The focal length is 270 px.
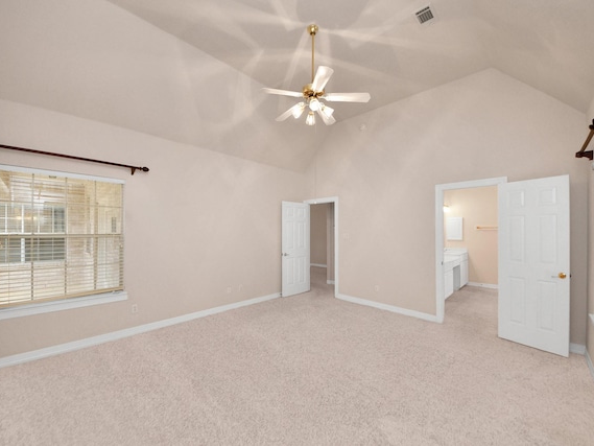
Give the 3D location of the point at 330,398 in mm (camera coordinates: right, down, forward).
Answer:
(281, 1478, 2258)

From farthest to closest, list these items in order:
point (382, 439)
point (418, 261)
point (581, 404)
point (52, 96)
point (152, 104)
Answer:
point (418, 261), point (152, 104), point (52, 96), point (581, 404), point (382, 439)

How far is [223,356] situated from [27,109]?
345 cm

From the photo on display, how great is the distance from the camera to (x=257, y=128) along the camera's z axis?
4.55 metres

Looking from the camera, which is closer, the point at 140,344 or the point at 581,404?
the point at 581,404

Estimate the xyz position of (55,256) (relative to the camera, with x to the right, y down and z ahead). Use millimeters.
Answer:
(-2790, 387, 3055)

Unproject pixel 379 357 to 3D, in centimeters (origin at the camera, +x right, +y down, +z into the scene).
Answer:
(91, 149, 297)

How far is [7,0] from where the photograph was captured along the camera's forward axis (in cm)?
221

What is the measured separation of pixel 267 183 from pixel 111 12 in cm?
333

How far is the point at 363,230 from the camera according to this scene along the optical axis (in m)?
5.04

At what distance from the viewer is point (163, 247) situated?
12.9 feet

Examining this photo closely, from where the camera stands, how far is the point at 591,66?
233 cm

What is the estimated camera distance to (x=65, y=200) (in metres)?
3.12

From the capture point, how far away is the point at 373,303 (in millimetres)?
4871

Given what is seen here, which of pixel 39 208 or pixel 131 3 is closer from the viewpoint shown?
pixel 131 3

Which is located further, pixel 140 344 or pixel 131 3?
pixel 140 344

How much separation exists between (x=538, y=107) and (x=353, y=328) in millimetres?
3665

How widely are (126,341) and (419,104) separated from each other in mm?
5404

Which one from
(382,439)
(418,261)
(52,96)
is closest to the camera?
(382,439)

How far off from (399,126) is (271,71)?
7.55 ft

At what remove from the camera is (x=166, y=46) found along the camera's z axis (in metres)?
2.96

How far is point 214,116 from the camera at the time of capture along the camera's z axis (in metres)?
3.98

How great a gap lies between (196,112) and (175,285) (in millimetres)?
2586
